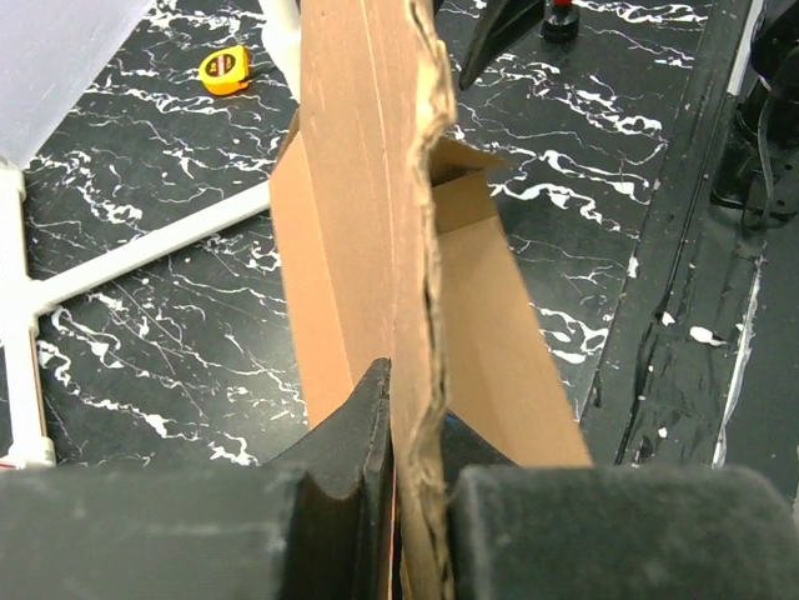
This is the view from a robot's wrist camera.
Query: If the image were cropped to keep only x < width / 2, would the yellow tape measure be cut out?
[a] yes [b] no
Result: [b]
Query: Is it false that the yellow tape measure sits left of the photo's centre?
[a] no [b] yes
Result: [a]
